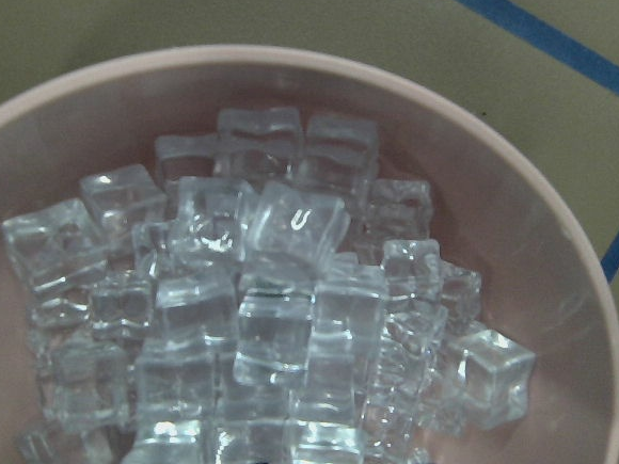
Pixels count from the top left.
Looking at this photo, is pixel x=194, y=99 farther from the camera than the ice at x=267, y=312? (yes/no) No.
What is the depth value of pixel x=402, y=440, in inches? 7.1 inches.
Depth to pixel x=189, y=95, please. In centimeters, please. 12.3 centimeters.
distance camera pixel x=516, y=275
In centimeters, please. 15.2 centimeters.
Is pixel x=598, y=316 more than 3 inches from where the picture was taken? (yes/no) Yes.
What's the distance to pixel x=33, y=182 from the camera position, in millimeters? 136 millimeters.
